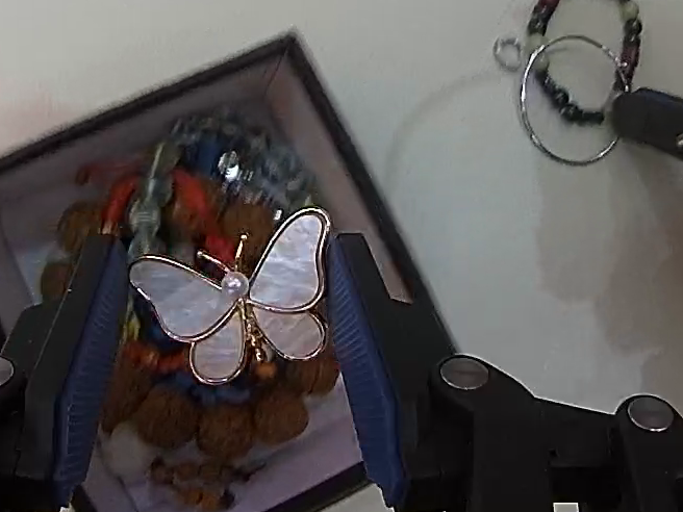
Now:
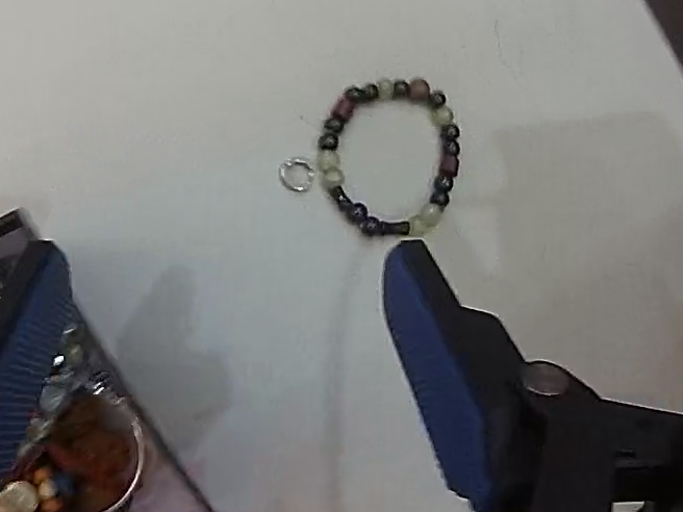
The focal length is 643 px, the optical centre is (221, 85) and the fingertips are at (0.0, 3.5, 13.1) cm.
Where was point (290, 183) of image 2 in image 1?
[503, 60]
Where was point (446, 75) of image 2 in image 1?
out of view
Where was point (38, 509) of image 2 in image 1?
[246, 376]
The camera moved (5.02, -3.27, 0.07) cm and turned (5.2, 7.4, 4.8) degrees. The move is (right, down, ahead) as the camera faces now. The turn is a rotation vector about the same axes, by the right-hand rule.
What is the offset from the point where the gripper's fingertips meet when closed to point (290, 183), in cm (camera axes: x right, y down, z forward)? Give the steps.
In image 1: (503, 60)
Lens distortion: too large to triangulate
Estimated depth ≈ 23.9 cm
Right of the camera = (x − centre x) × depth / focal length = (290 − 221) × 23.9 / 643 = 2.6 cm
Down from the camera = (y − centre y) × depth / focal length = (183 − 85) × 23.9 / 643 = 3.6 cm
Offset = (right, down, depth) − fingertips = (2.6, 3.6, 23.9) − (0.0, 3.5, 13.1) = (2.6, 0.1, 10.8) cm
Between the fingers? no
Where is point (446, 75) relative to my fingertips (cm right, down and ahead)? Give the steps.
In image 1: out of view, so can't triangulate
Estimated depth ≈ 26.5 cm
Right of the camera ≈ 9.7 cm
Down from the camera ≈ -0.4 cm
Offset = (right, down, depth) − fingertips = (9.7, -0.4, 26.5) − (0.0, 3.5, 13.1) = (9.7, -3.9, 13.4) cm
Between the fingers? no
